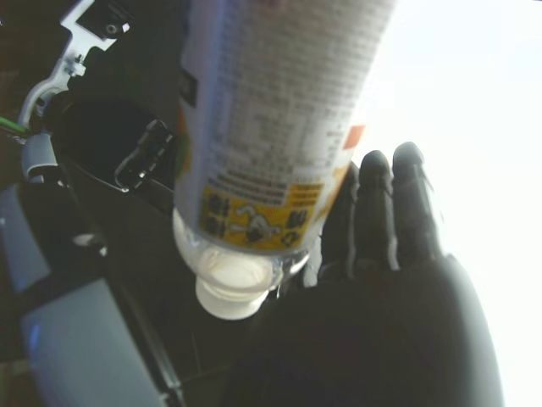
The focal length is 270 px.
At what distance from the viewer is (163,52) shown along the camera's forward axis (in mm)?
204

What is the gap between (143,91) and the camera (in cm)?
20.4

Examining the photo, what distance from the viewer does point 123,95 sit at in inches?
8.00

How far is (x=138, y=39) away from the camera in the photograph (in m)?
0.20

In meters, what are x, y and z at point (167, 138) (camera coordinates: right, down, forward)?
(-0.093, -0.052, 0.204)

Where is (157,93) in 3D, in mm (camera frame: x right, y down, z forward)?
(-103, -88, 205)

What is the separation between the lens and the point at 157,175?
20.4cm

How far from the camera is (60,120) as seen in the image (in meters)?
0.20

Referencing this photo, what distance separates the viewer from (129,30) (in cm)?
20.0

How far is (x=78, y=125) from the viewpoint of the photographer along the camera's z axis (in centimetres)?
20.0

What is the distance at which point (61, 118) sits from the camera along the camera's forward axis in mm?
198

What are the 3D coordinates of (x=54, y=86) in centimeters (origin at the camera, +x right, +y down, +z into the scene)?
(-17.8, -9.1, 19.4)

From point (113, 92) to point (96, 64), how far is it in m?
0.03
